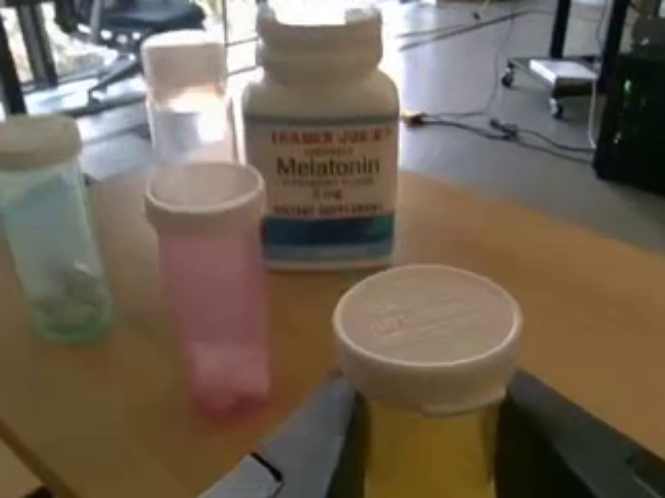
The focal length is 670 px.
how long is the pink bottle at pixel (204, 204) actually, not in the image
Roughly 0.063 metres.

